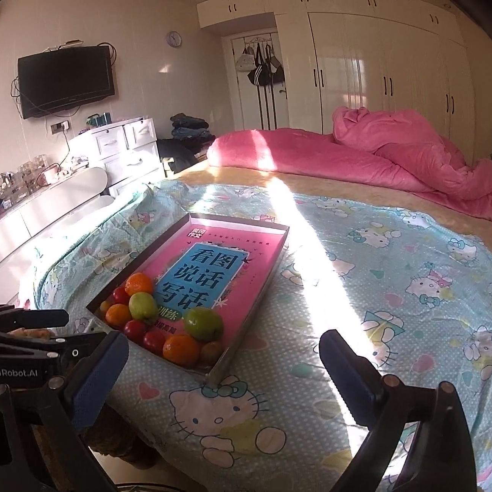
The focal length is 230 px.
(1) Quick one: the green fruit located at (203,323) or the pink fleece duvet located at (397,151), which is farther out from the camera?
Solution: the pink fleece duvet
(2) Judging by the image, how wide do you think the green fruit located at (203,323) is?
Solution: approx. 4.5 centimetres
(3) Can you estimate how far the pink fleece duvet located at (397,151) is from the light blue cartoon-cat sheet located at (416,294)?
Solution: approx. 65.0 centimetres
